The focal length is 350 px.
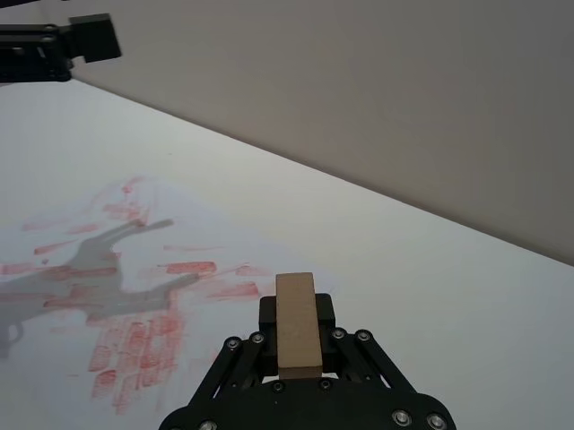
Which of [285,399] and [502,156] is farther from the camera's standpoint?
[502,156]

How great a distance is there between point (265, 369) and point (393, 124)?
30.6 centimetres

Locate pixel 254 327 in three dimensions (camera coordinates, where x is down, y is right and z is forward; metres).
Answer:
(0.085, -0.023, 0.267)

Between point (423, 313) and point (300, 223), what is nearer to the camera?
point (423, 313)

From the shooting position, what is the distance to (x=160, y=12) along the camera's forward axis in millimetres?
500

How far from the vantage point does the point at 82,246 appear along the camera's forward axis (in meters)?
0.33

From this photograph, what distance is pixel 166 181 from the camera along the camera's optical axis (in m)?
0.43

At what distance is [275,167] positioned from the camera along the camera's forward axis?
46.1 centimetres

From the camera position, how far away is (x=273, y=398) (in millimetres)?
105

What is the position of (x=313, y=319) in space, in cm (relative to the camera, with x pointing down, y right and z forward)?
(4.3, 1.2, 14.7)

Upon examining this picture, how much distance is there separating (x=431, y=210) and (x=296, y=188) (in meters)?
0.16

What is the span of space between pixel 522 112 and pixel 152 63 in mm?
522

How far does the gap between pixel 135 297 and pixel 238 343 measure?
7.01 inches

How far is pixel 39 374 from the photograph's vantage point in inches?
9.16

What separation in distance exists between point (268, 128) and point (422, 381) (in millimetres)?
357

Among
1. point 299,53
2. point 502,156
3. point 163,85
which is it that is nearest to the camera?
point 502,156

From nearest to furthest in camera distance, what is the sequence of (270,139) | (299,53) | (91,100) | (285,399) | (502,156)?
(285,399) → (502,156) → (299,53) → (270,139) → (91,100)

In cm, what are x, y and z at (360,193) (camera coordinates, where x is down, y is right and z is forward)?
(-2.7, 8.9, 41.9)

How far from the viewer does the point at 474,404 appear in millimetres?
229

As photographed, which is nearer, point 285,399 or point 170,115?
point 285,399

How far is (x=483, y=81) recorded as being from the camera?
0.30 meters

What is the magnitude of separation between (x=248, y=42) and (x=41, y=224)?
1.023 ft

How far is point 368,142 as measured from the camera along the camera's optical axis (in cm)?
40.3
